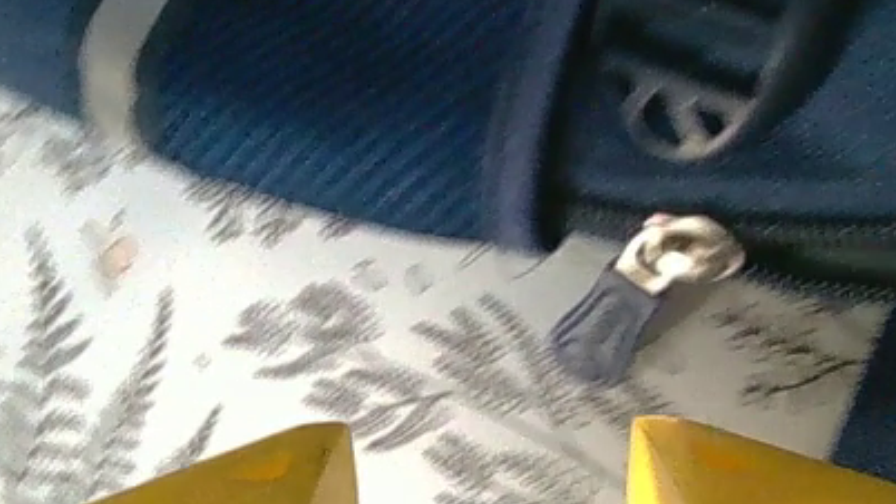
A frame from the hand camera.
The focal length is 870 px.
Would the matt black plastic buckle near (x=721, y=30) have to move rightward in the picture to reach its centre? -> no
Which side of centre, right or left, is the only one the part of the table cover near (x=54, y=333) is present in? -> left
